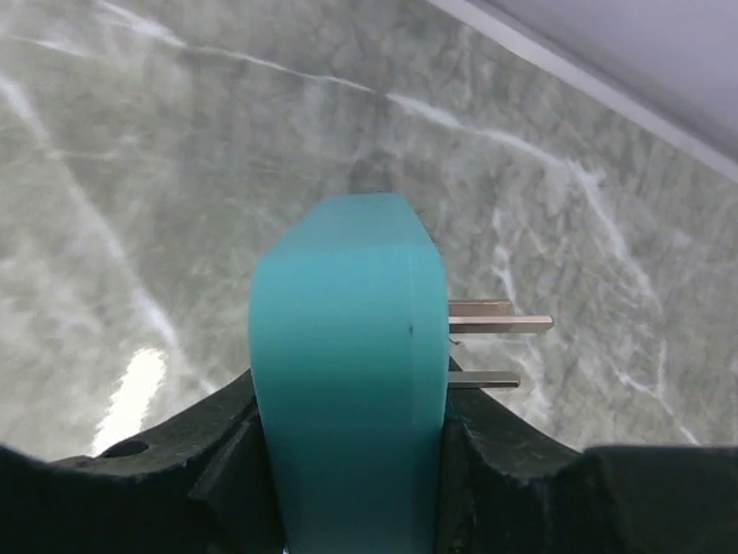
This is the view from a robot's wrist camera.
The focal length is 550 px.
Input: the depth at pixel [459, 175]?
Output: 9.0 in
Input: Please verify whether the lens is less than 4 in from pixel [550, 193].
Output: No
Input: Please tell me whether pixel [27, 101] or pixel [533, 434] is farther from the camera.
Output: Pixel [27, 101]
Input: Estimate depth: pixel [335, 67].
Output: 8.5 in
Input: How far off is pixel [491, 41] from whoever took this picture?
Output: 8.9 in
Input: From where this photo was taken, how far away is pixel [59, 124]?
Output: 7.8 in
